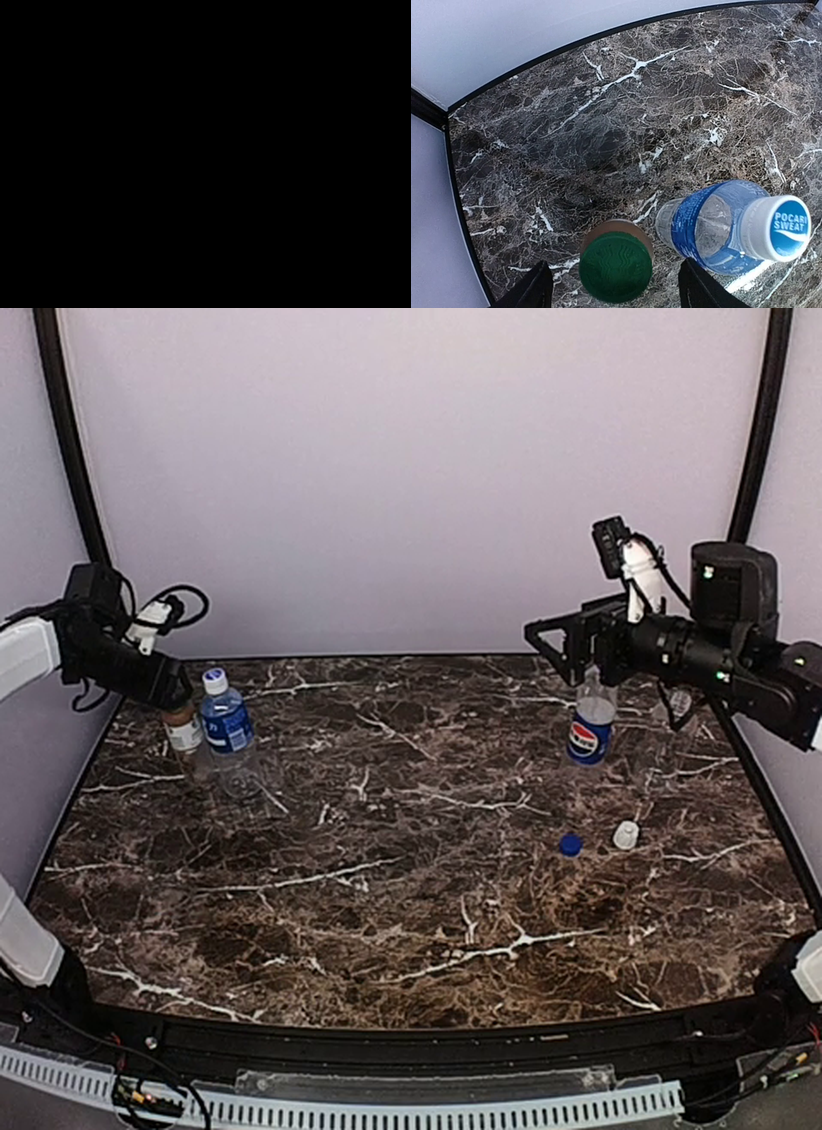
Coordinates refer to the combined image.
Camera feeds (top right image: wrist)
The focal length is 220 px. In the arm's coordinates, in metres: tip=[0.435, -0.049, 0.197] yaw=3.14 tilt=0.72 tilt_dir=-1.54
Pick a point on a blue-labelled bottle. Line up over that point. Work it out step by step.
Blue-labelled bottle: at (713, 227)
Spot straight below the gripper: (617, 265)
Gap right in the image ≈ 0.053 m
Gap up in the image ≈ 0.017 m
Image right, in the arm's axes = (cos(yaw), sin(yaw)) = (cos(3.14), sin(3.14)) = (-1.000, 0.002)
Image up, in the arm's axes = (-sin(yaw), cos(yaw)) = (-0.002, -1.000)
Move = gap right · image right + gap up · image up = 0.053 · (-1.000, 0.002) + 0.017 · (-0.002, -1.000) = (-0.053, -0.017) m
New position = tip + move = (0.435, -0.049) + (-0.053, -0.017) = (0.382, -0.066) m
Distance to move = √((-0.053)² + (-0.017)²) = 0.056 m
Lined up before the move (within 0.02 m)? 0.056 ≥ 0.02, so no
